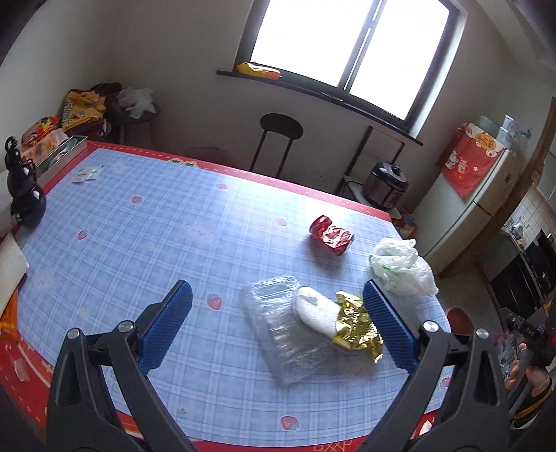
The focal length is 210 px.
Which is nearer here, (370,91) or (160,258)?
(160,258)

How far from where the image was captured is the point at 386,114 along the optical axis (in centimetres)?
135.2

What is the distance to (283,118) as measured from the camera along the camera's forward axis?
106.7 centimetres

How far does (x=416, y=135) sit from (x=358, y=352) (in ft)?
5.559

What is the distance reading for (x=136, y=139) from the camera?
3.495 feet

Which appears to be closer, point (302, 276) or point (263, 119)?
point (302, 276)

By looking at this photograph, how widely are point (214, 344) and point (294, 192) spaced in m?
0.462

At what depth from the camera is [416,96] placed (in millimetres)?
1238

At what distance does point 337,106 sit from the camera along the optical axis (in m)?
1.186

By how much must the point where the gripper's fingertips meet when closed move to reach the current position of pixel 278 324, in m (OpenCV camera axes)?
(0.000, 0.122, 0.176)

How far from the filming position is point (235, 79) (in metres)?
1.012

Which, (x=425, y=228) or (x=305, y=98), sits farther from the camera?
(x=425, y=228)

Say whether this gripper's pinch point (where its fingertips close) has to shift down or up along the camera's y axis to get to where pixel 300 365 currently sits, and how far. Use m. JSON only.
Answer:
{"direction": "down", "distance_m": 0.179}

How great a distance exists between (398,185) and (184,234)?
1.254 metres

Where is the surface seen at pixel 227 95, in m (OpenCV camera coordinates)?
(-0.302, -0.750, 1.075)

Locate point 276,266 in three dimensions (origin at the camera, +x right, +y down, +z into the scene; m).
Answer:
(-0.003, 0.086, 0.419)

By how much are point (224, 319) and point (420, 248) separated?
1.820 m

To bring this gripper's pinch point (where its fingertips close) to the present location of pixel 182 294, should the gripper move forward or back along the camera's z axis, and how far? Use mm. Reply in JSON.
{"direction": "back", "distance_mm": 32}

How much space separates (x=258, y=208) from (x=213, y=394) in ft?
1.370

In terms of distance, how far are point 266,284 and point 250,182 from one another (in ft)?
1.074

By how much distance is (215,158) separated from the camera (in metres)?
1.299

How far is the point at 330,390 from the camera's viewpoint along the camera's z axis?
0.856ft

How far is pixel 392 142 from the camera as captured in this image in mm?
1381

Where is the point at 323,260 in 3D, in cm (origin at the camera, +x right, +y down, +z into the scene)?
(9.8, 8.2, 46.5)

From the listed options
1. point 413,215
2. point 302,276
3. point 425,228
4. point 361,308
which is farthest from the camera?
point 413,215

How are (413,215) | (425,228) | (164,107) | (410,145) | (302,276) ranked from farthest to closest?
(413,215) > (425,228) > (410,145) > (164,107) > (302,276)

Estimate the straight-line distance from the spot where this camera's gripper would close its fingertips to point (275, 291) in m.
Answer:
0.234
